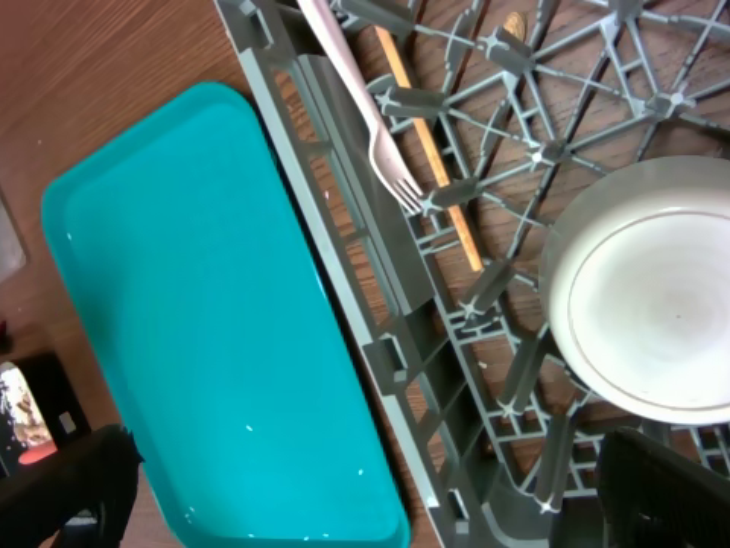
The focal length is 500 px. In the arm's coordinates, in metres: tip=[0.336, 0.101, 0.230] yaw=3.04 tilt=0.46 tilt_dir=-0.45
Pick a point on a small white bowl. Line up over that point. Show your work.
Small white bowl: pixel (683, 289)
Where the gripper would land: (533, 235)
Offset right in the image ≈ 0.068 m
Offset up in the image ≈ 0.002 m
Image right, in the arm's axes = (cos(yaw), sin(yaw)) = (cos(3.04), sin(3.04)) = (-0.995, 0.101)
Image up, in the arm's axes = (-sin(yaw), cos(yaw)) = (-0.101, -0.995)
Move = offset right × image right + offset up × image up = 0.068 × (-0.995, 0.101) + 0.002 × (-0.101, -0.995) = (-0.068, 0.005) m
New position = tip + move = (0.336, 0.101) + (-0.068, 0.005) = (0.268, 0.106) m
Length of the move = √((-0.068)² + 0.005²) = 0.068 m
Lined up already (within 0.02 m)? 0.068 ≥ 0.02, so no
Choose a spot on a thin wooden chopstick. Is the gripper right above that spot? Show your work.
Thin wooden chopstick: pixel (437, 168)
Where the gripper would land: (533, 235)
Offset right in the image ≈ -0.054 m
Offset up in the image ≈ 0.039 m
Image right, in the arm's axes = (cos(yaw), sin(yaw)) = (cos(3.04), sin(3.04)) = (-0.995, 0.101)
Image up, in the arm's axes = (-sin(yaw), cos(yaw)) = (-0.101, -0.995)
Move = offset right × image right + offset up × image up = -0.054 × (-0.995, 0.101) + 0.039 × (-0.101, -0.995) = (0.050, -0.044) m
New position = tip + move = (0.336, 0.101) + (0.050, -0.044) = (0.386, 0.057) m
Length of the move = √(0.050² + (-0.044)²) = 0.067 m
Lined up (within 0.02 m)? 0.067 ≥ 0.02, so no
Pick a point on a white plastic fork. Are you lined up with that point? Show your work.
White plastic fork: pixel (364, 105)
Where the gripper would land: (533, 235)
Offset right in the image ≈ -0.099 m
Offset up in the image ≈ 0.074 m
Image right, in the arm's axes = (cos(yaw), sin(yaw)) = (cos(3.04), sin(3.04)) = (-0.995, 0.101)
Image up, in the arm's axes = (-sin(yaw), cos(yaw)) = (-0.101, -0.995)
Move = offset right × image right + offset up × image up = -0.099 × (-0.995, 0.101) + 0.074 × (-0.101, -0.995) = (0.091, -0.084) m
New position = tip + move = (0.336, 0.101) + (0.091, -0.084) = (0.427, 0.017) m
Length of the move = √(0.091² + (-0.084)²) = 0.124 m
Lined up (within 0.02 m)? 0.124 ≥ 0.02, so no
